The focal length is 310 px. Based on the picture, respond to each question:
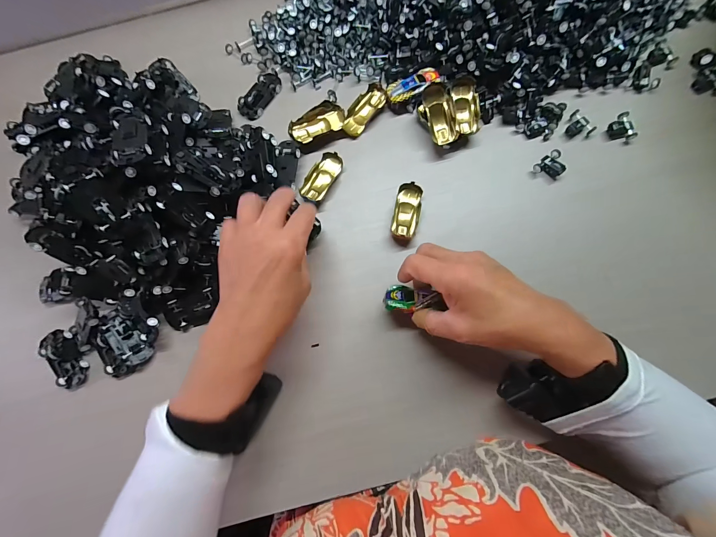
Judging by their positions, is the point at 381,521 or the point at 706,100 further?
the point at 706,100

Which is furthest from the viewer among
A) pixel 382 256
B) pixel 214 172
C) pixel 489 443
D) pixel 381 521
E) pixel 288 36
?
pixel 288 36

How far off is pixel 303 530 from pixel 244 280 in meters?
0.191

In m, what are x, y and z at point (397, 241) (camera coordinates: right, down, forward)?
(0.044, -0.030, 0.346)

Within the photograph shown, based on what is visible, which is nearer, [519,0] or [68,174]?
[68,174]

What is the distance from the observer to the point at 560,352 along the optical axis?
22.9 centimetres

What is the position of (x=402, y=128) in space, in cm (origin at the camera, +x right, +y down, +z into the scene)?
(5.3, -16.8, 37.4)

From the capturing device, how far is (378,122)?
1.241ft

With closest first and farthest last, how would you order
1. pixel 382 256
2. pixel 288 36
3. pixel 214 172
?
pixel 214 172
pixel 382 256
pixel 288 36

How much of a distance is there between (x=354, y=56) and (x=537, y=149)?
0.247 meters

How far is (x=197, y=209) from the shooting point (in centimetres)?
30.3

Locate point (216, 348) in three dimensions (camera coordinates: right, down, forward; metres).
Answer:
(-0.105, 0.060, 0.234)

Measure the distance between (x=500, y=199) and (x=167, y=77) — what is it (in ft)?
1.353

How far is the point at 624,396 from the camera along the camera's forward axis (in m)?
0.226

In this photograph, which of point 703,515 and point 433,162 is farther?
point 433,162

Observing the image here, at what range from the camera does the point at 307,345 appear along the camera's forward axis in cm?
32.2

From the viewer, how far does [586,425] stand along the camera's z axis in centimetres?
25.3

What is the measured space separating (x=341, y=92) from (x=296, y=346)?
0.310 metres

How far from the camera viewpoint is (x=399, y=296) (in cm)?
29.9

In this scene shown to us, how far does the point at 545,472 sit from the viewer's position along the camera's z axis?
0.213 m

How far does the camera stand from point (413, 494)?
0.225m

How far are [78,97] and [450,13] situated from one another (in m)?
0.392

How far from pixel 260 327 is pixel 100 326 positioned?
200 mm
